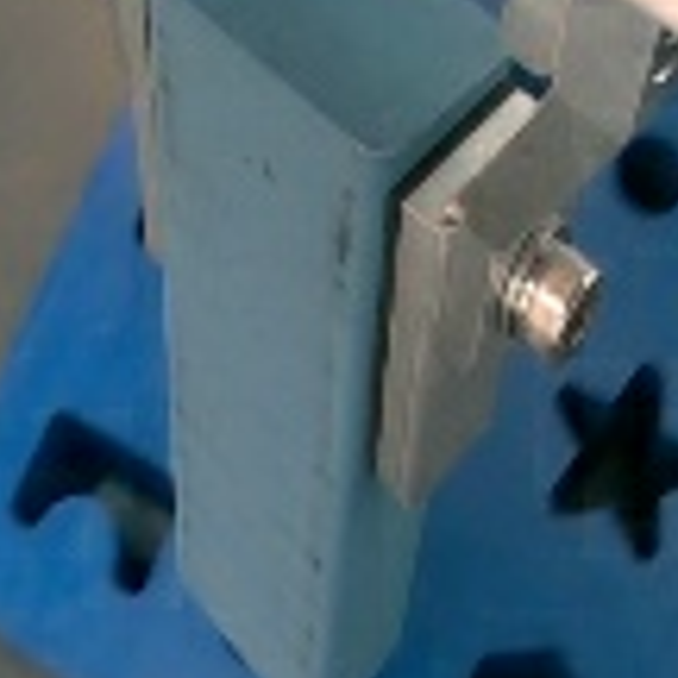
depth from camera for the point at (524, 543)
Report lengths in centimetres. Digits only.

28.3

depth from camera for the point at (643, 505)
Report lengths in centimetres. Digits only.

29.0

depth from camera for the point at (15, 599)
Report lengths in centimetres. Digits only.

29.0

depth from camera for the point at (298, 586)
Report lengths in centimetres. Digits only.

15.7

